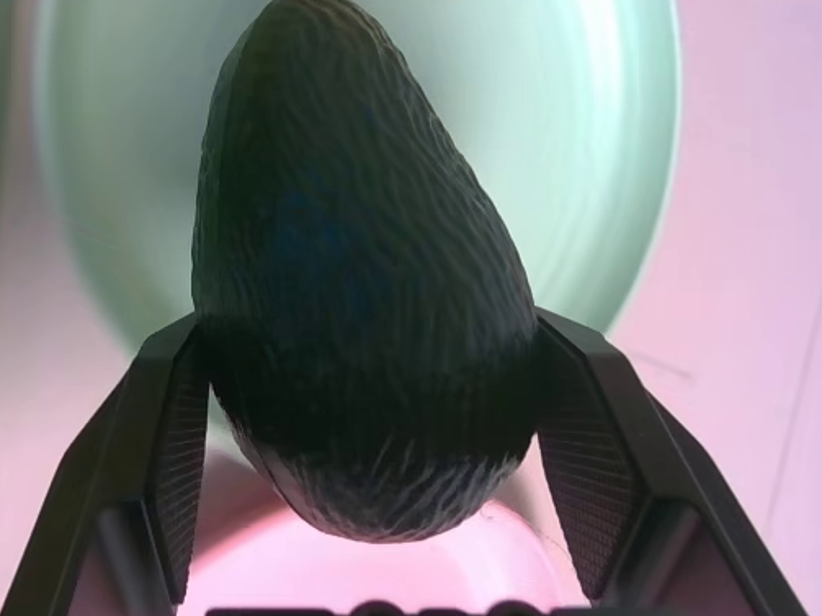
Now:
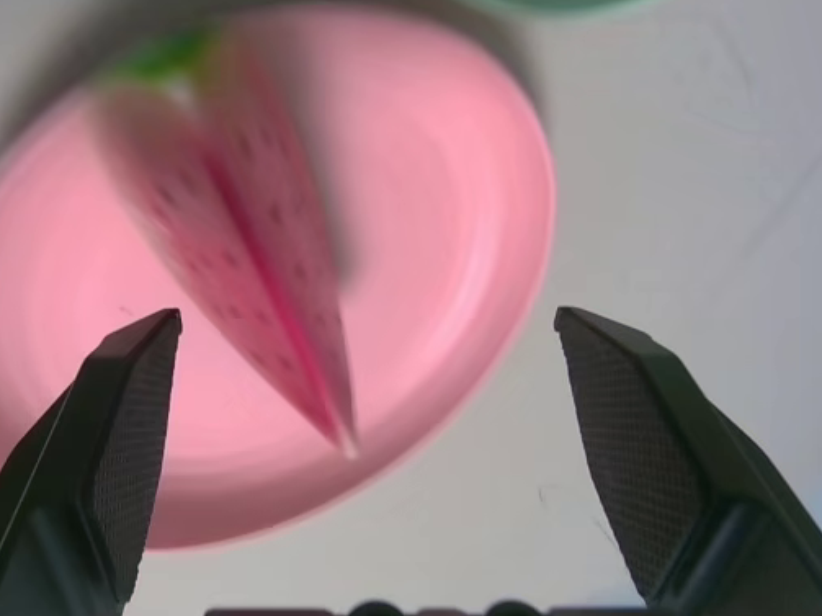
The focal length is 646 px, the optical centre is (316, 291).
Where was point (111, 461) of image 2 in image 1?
on the gripper
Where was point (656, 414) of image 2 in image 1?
on the gripper
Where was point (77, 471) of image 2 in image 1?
on the gripper
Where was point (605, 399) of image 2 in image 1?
on the gripper
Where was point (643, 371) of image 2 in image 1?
on the gripper
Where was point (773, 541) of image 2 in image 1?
on the gripper
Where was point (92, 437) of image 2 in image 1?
on the gripper
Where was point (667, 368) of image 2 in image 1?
on the gripper
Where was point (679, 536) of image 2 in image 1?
on the gripper
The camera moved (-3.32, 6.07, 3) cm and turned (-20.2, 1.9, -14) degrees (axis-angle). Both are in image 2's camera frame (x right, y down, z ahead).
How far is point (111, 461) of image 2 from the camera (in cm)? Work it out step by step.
Match in image 1: it moves with the camera, so can't triangulate
Depth ~ 8.8 cm
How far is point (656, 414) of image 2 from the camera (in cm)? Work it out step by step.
Match in image 1: it moves with the camera, so can't triangulate
Depth ~ 8.9 cm
